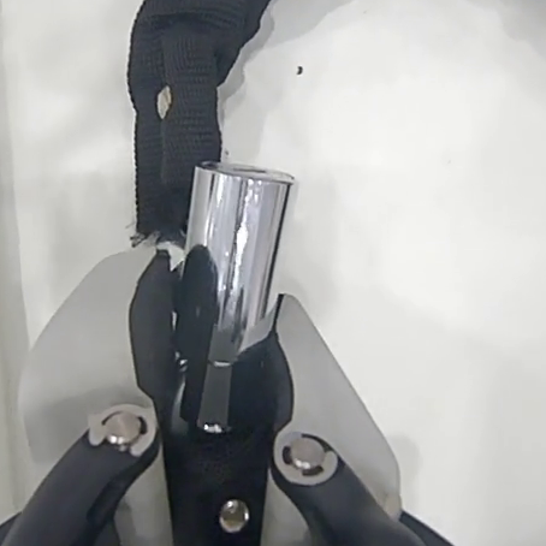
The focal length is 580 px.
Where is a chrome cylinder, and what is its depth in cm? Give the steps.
Location: (238, 207)
Endpoints: (197, 426), (246, 167)
Apparent span = √((246 - 197)² + (426 - 167)²) = 264 px
Actual span ≈ 4.9 cm
Depth = focal length × actual span / apparent span = 580 × 4.9 / 264 = 10.8 cm
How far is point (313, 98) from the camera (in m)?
0.14
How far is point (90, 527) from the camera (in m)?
0.07
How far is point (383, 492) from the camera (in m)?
0.09
